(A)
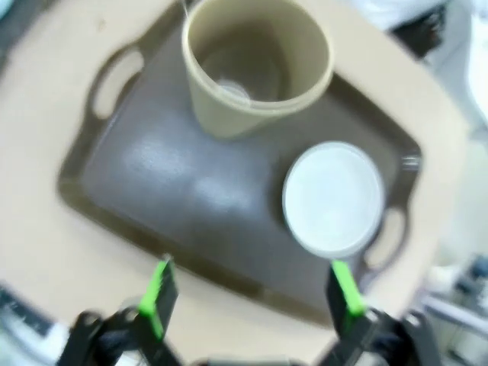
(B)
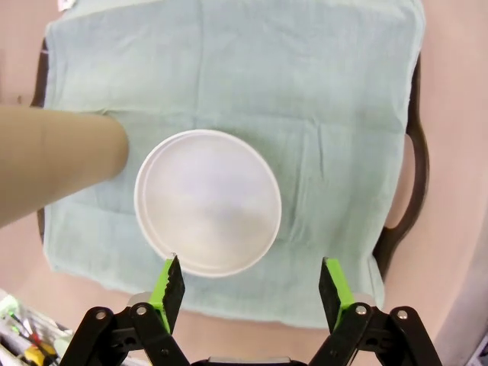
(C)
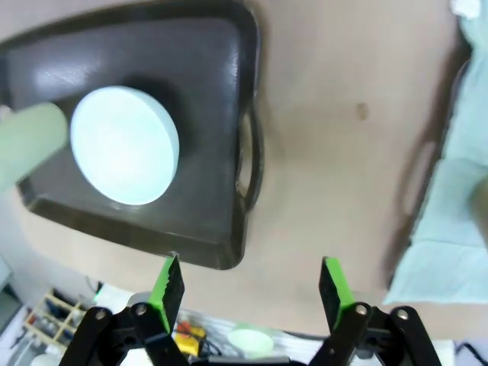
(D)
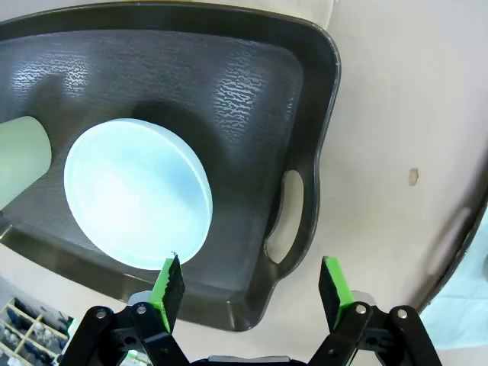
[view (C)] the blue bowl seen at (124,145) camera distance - 22.4 cm
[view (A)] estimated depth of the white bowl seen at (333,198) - 31.9 cm
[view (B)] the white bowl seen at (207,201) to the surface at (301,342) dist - 19.5 cm
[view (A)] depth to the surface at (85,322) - 8.1 cm
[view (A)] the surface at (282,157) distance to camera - 31.3 cm
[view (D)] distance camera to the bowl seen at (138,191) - 16.9 cm
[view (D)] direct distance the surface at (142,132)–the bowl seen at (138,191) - 4.1 cm
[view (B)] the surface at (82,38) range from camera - 22.5 cm
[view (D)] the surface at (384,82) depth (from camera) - 17.2 cm
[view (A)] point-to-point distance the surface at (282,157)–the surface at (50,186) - 27.1 cm
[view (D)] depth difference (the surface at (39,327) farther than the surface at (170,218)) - 189.5 cm
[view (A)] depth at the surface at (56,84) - 25.8 cm
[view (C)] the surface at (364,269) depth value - 31.1 cm
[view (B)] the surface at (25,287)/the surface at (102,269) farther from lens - The surface at (25,287)
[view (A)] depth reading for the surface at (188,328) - 30.3 cm
